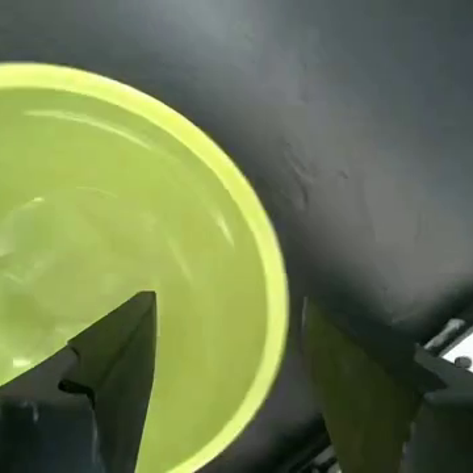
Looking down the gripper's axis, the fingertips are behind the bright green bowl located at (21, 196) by 118 mm.
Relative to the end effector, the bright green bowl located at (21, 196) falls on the left.
